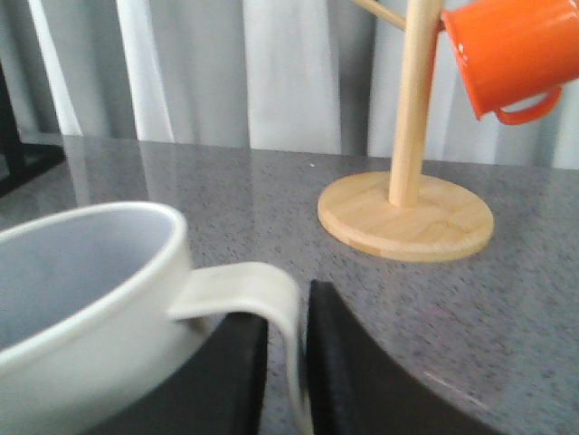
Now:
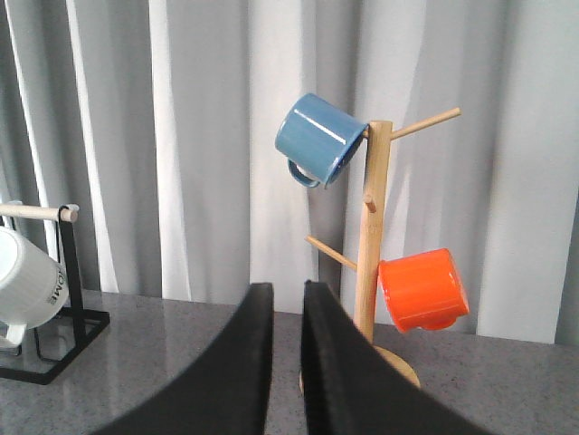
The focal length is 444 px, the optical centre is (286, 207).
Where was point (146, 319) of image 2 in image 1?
[113, 157]
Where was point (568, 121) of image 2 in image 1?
out of view
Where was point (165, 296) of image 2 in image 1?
[140, 138]
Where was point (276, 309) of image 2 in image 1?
[283, 148]
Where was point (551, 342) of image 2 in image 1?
out of view
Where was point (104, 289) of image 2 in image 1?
[64, 132]
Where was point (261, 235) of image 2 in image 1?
[262, 43]
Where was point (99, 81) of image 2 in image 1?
out of view
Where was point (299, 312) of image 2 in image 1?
[314, 151]
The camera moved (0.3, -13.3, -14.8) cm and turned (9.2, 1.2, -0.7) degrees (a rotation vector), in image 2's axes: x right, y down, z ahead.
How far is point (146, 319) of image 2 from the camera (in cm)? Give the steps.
In image 1: (113, 157)
Lens distortion: small
With the camera's turn undone = (113, 157) rotated by (-9.2, -1.2, 0.7) degrees = (103, 226)
Parallax in y = 226 − 319 = -93 px
Pixels from centre = 226 − 207 = 19 px
Depth = (focal length × move down − pixels from centre × move ahead) / parallax = (444 × (-13.3) − 19 × (-14.8)) / (-93) = (-5905.2 − (-281.2)) / (-93) = -5624 / (-93) = 60.5 cm
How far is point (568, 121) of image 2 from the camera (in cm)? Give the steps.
In image 1: out of view, so can't triangulate
Depth ≈ 48.8 cm
